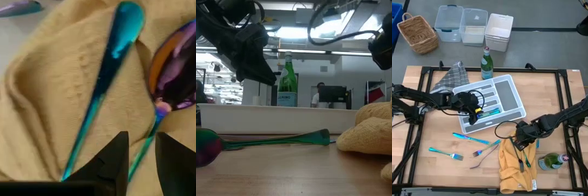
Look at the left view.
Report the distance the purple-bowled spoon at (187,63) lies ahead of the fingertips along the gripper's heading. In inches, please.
That'd be 1.1 inches.
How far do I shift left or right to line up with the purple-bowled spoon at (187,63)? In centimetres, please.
Something like 2.7 centimetres right.
